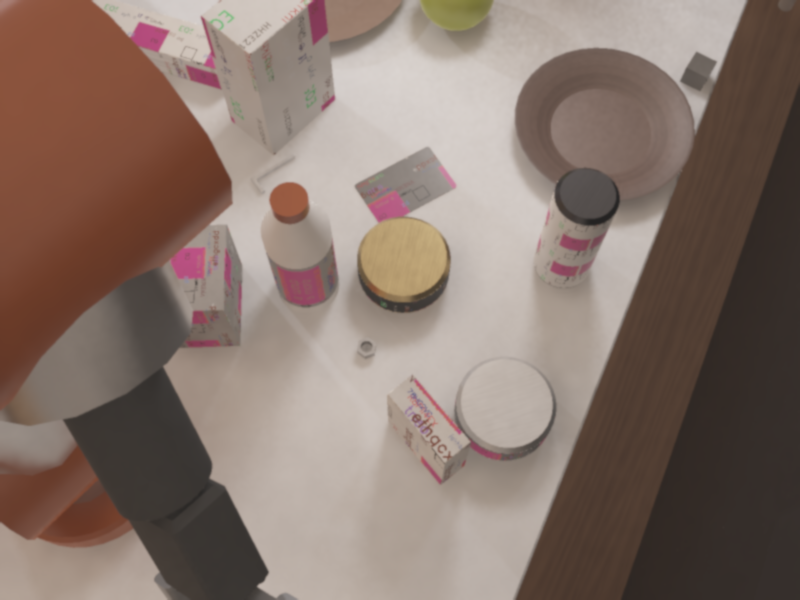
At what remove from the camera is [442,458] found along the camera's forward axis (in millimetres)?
710

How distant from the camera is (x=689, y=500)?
125.8 cm

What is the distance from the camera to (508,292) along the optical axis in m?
0.854

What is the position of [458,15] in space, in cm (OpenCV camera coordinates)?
(5.8, -28.3, 92.1)

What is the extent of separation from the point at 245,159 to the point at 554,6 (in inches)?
14.46

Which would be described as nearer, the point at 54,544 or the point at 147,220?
the point at 147,220

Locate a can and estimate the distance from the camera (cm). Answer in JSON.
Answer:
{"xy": [505, 408], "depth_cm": 77.6}

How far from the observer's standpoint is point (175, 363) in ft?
2.716

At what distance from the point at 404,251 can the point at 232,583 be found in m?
0.470

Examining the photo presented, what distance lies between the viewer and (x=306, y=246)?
2.407 ft

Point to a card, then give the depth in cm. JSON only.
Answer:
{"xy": [405, 185], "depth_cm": 89.7}

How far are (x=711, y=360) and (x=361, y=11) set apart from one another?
879mm

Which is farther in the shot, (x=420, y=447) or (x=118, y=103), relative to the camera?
(x=420, y=447)

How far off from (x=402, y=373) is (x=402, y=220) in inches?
5.49

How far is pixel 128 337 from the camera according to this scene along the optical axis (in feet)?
1.063

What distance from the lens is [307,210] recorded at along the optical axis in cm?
71.0

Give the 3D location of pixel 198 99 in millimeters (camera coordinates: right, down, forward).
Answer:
(-204, -203, 936)

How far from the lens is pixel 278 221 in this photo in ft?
2.358

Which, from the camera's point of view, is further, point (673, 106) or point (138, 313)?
point (673, 106)
